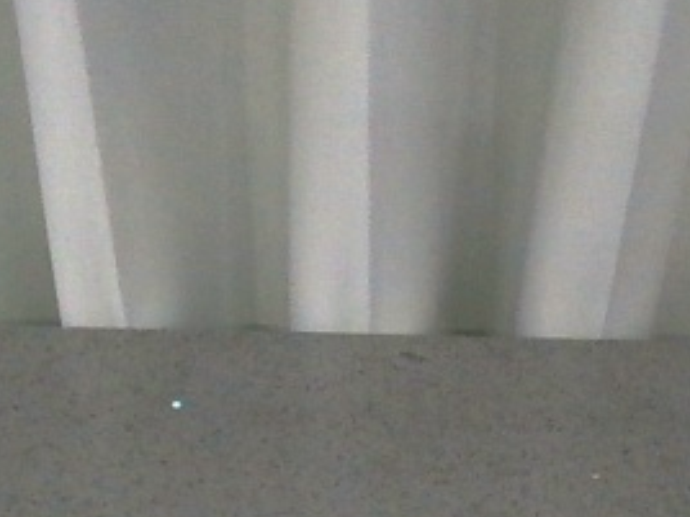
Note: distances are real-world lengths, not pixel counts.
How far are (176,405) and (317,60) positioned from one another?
0.205 metres

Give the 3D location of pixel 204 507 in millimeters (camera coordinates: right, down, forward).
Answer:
(-68, 121, 491)

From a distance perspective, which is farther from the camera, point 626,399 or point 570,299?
point 570,299

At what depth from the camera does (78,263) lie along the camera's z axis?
2.063 feet

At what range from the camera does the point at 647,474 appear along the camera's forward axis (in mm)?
524

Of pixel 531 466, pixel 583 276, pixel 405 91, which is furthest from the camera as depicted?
pixel 583 276

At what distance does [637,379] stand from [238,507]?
261 millimetres

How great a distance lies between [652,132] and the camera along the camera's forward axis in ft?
1.904

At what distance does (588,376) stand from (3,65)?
0.386m

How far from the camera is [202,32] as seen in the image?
600 millimetres

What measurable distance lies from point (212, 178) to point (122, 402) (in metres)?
0.154

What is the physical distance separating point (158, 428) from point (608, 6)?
1.068 feet

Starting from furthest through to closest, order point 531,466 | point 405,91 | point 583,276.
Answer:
1. point 583,276
2. point 405,91
3. point 531,466

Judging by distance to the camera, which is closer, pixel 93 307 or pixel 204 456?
pixel 204 456

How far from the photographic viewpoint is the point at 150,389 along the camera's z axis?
0.586 m

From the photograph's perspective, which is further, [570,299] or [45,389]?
[570,299]

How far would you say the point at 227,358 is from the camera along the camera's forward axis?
2.030ft

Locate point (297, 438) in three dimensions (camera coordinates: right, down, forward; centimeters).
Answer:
(-2.5, 9.7, 54.7)

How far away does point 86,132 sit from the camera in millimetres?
574

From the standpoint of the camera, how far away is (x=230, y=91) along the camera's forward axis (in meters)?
0.628

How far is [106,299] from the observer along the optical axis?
2.088 ft

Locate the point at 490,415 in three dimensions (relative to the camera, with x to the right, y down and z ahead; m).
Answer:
(0.082, 0.089, 0.571)

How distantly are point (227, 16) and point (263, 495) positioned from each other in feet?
0.905
